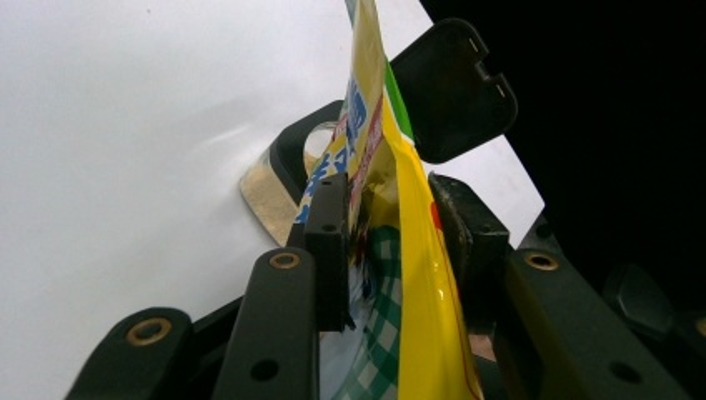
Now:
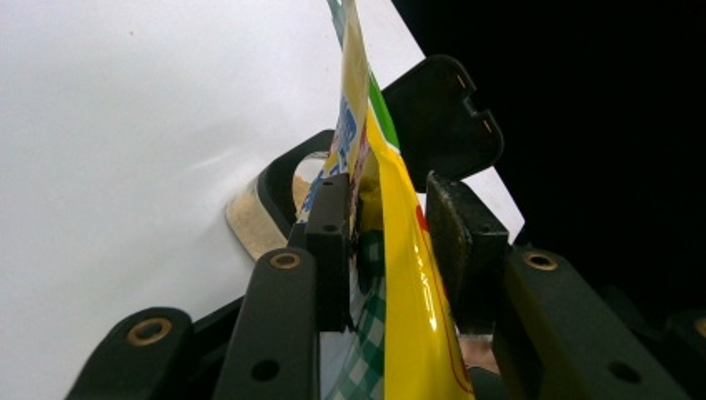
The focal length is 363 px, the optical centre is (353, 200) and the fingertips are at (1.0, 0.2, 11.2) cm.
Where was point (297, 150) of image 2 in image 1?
[307, 120]
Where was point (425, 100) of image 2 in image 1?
[436, 67]
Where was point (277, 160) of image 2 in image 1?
[288, 129]
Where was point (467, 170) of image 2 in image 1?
[478, 139]
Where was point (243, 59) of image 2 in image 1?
[257, 36]
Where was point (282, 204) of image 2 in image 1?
[294, 171]
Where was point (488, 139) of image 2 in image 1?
[501, 104]
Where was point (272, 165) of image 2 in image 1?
[283, 134]
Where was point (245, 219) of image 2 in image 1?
[260, 191]
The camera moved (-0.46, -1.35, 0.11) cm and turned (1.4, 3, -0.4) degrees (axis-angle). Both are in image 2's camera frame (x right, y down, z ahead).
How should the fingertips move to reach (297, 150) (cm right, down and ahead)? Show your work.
In image 1: (307, 120)
Lens distortion: small
Corrected for the turn = (307, 120) rotated by (-1.4, -3, 0.4) degrees = (288, 128)
Disparity in y = 128 - 150 = -22 px
Pixels from centre = 128 - 200 = -72 px
Depth = (focal length * move down - pixels from centre * move ahead) / disparity = (363 * (-1.35) - (-72) * 0.11) / (-22) = (-490.05 - (-7.92)) / (-22) = -482.13 / (-22) = 21.9 cm
Right of the camera = (x - centre x) * depth / focal length = (297 - 353) * 21.9 / 363 = -3.4 cm
Down from the camera = (y - centre y) * depth / focal length = (150 - 200) * 21.9 / 363 = -3.0 cm
From the fingertips = (right, down, depth) - fingertips = (-3.4, -3.0, 21.9) - (1.0, 0.2, 11.2) = (-4.4, -3.2, 10.7) cm
Would closing now pinch that exact spot? no
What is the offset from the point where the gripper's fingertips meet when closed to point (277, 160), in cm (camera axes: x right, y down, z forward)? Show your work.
In image 1: (288, 129)
Lens distortion: small
Corrected for the turn = (288, 129) rotated by (-1.4, -3, 0.4) degrees = (269, 137)
Disparity in y = 137 - 160 = -23 px
Pixels from centre = 137 - 200 = -63 px
Depth = (focal length * move down - pixels from centre * move ahead) / disparity = (363 * (-1.35) - (-63) * 0.11) / (-23) = (-490.05 - (-6.93)) / (-23) = -483.12 / (-23) = 21.0 cm
Right of the camera = (x - centre x) * depth / focal length = (277 - 353) * 21.0 / 363 = -4.4 cm
Down from the camera = (y - centre y) * depth / focal length = (160 - 200) * 21.0 / 363 = -2.3 cm
From the fingertips = (right, down, depth) - fingertips = (-4.4, -2.3, 21.0) - (1.0, 0.2, 11.2) = (-5.4, -2.5, 9.8) cm
Would closing now pinch that exact spot? no
